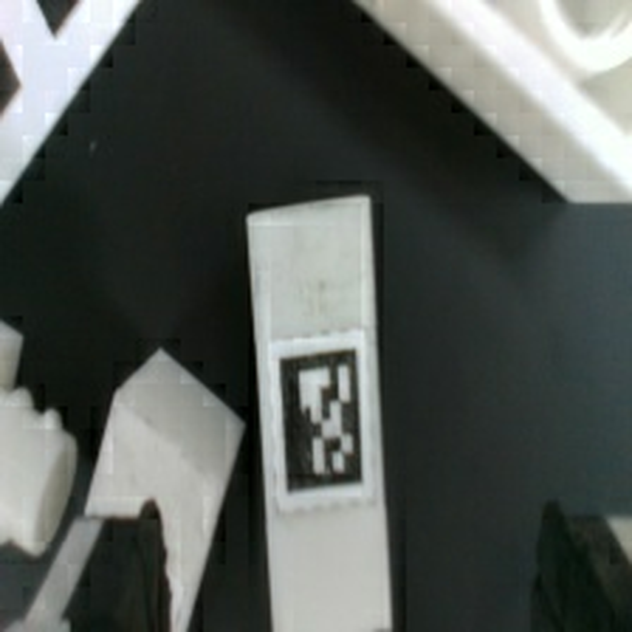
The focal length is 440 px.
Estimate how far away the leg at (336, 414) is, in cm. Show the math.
True size: about 3.0 cm
Opposite edges: (260, 419), (379, 412)
Size in pixels = sqrt((379 - 260)^2 + (419 - 412)^2) = 119 px
Depth = focal length * true size / size in pixels = 440 * 3.0 / 119 = 11.1 cm
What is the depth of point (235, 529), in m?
0.147
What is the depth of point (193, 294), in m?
0.141
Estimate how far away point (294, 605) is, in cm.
11.6
